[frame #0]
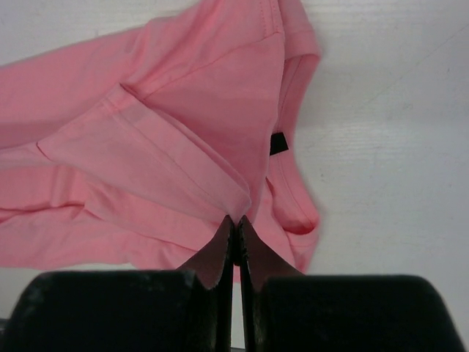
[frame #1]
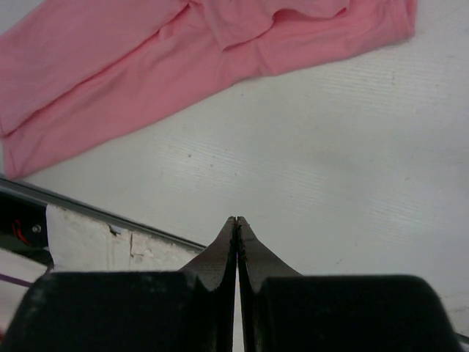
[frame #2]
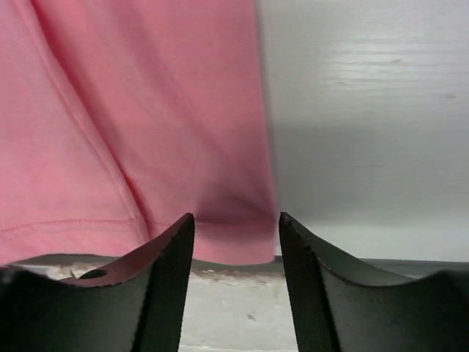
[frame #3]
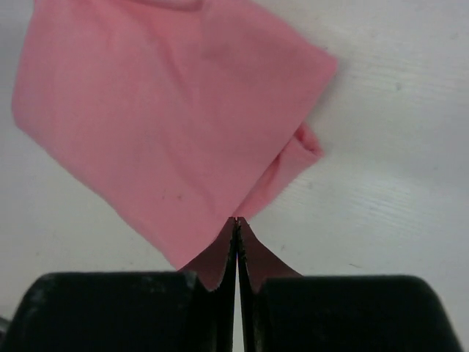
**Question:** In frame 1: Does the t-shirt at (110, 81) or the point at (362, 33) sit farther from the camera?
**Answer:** The t-shirt at (110, 81)

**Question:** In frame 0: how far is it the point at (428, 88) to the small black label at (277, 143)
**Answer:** 11.3 cm

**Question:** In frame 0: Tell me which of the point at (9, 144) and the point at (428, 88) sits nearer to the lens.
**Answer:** The point at (428, 88)

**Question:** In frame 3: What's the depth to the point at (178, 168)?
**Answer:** 23.3 cm

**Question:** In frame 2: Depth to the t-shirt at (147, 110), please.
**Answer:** 13.1 cm

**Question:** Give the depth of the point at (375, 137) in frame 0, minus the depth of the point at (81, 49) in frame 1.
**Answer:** -16.1 cm

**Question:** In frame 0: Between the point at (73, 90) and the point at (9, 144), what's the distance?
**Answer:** 9.7 cm

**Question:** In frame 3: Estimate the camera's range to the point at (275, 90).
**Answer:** 20.0 cm

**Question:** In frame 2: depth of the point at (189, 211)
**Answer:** 16.0 cm

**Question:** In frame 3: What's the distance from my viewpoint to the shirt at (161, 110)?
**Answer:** 22.4 cm

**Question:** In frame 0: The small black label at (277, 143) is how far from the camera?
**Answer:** 22.8 cm

